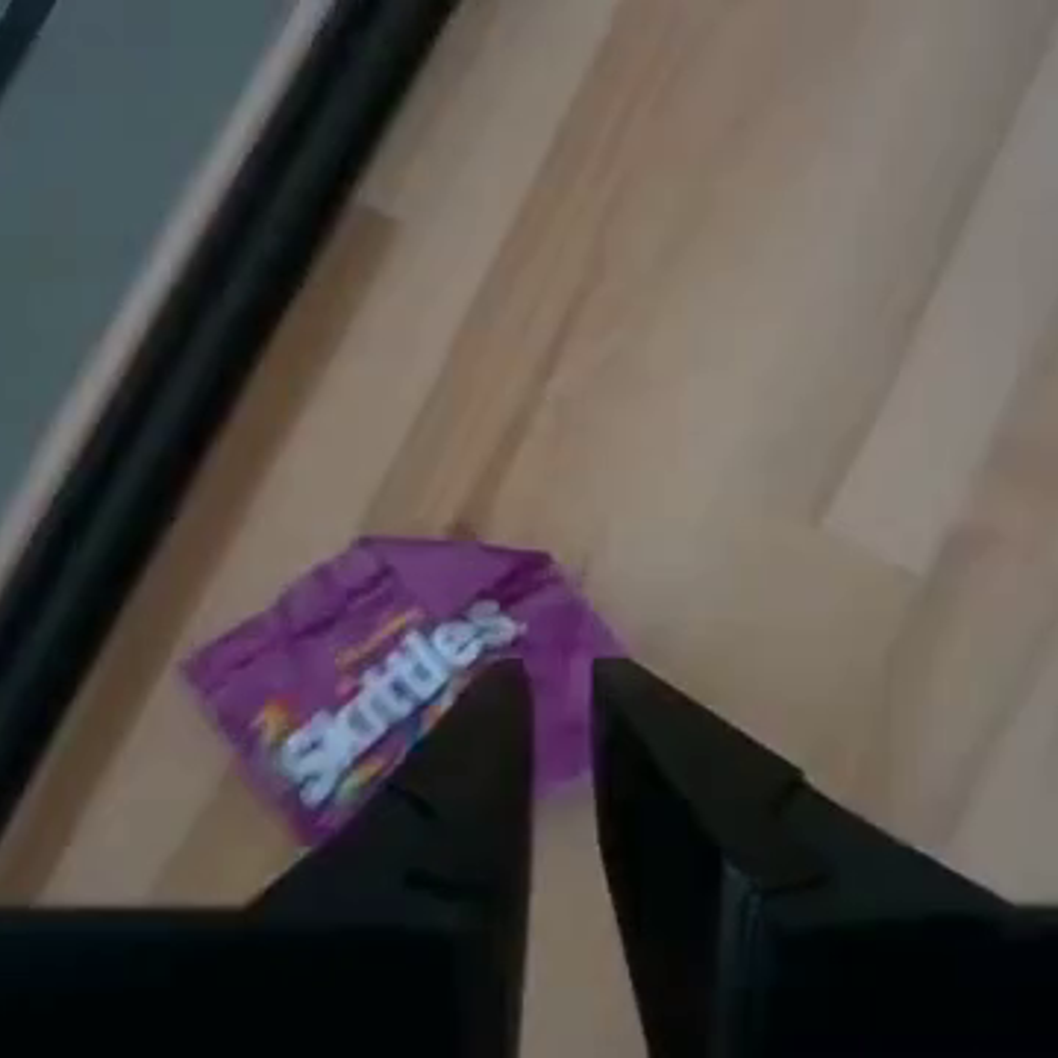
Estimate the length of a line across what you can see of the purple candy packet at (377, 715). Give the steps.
True span ≈ 8.3 cm
Opposite edges: (260, 791), (574, 589)
Span in pixels = √((574 - 260)² + (791 - 589)²) = 373 px
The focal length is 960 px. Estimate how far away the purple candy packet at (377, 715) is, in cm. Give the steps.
Depth = focal length × true span / span in pixels = 960 × 8.3 / 373 = 21.4 cm
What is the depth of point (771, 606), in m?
0.203
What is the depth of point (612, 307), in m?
0.221
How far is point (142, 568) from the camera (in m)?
0.231
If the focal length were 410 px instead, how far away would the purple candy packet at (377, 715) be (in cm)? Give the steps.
Depth = focal length × true span / span in pixels = 410 × 8.3 / 373 = 9.1 cm
